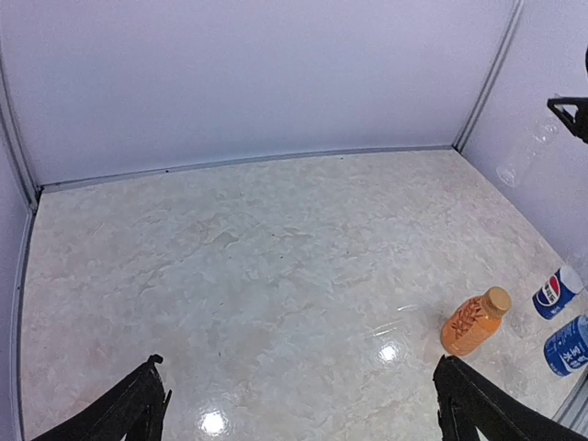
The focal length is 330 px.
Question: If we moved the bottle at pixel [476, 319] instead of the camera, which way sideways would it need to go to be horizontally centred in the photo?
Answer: left

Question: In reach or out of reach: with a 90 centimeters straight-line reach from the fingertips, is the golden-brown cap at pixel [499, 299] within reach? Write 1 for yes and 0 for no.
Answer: 1

